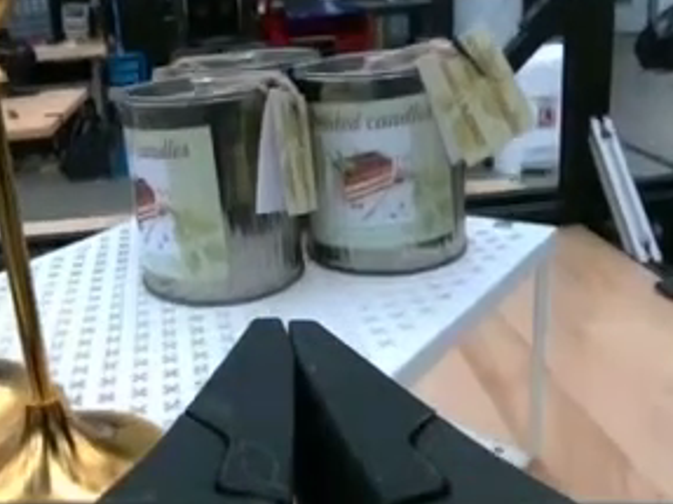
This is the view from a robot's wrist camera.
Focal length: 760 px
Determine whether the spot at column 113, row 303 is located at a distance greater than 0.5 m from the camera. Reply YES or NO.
NO
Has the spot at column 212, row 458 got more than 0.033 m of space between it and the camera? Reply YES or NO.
YES
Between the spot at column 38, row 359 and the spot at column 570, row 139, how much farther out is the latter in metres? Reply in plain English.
In this image, the spot at column 570, row 139 is behind the spot at column 38, row 359 by roughly 0.605 m.
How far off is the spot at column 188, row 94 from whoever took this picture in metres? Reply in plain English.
The depth of the spot at column 188, row 94 is 0.299 m.
